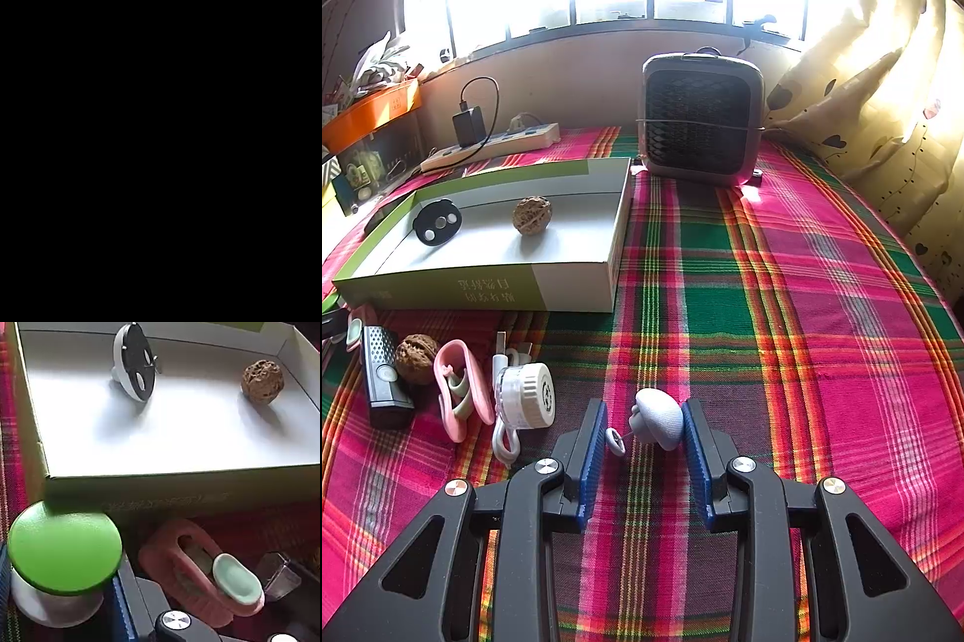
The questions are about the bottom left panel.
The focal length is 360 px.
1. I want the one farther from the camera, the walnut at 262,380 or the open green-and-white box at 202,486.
The walnut.
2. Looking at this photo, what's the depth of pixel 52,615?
10.4 centimetres.
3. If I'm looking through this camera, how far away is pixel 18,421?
15.1 centimetres.
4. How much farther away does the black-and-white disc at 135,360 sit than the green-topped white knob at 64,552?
8.5 centimetres.
